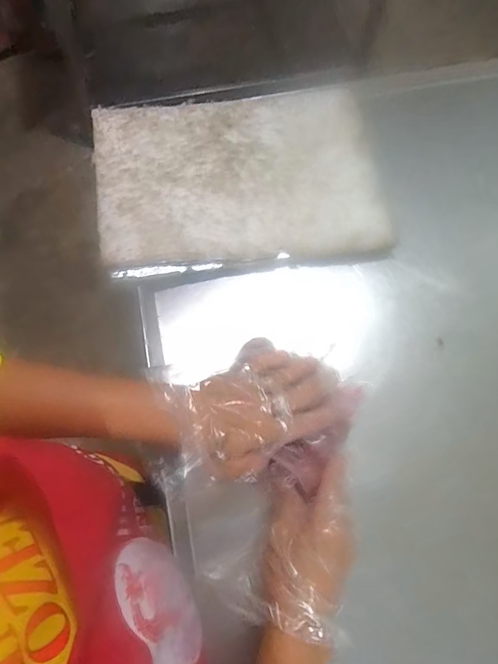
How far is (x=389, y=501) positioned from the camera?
0.404 m

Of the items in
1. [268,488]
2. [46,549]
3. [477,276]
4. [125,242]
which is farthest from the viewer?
[477,276]

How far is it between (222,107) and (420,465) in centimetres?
50.5

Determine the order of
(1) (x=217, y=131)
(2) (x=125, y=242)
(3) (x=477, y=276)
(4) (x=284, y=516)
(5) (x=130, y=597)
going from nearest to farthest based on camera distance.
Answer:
1. (5) (x=130, y=597)
2. (4) (x=284, y=516)
3. (2) (x=125, y=242)
4. (3) (x=477, y=276)
5. (1) (x=217, y=131)

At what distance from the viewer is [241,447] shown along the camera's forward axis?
0.339 meters

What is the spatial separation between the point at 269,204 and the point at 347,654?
45.8 cm

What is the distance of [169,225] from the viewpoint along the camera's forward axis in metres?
0.478

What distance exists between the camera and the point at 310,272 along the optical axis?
19.45 inches

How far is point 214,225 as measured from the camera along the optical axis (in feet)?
1.584

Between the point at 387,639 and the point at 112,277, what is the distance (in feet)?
1.419

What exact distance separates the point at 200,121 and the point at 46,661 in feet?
1.890

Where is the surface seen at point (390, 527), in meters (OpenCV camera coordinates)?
(0.132, 0.184, 0.393)

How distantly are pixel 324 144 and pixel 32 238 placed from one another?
4.747 ft

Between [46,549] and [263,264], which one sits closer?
[46,549]

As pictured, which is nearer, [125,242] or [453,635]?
[453,635]

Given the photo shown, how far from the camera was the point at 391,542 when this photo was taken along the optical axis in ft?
1.271

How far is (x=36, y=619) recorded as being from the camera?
0.182 metres

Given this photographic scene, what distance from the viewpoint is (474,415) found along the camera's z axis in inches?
17.13

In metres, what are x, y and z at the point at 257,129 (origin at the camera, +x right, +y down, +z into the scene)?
(0.009, -0.263, 0.558)

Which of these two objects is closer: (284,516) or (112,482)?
(112,482)

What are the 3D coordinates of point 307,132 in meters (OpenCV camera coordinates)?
(0.070, -0.249, 0.543)

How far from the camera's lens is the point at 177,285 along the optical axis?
0.480 meters

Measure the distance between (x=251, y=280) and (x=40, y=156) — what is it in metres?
1.677
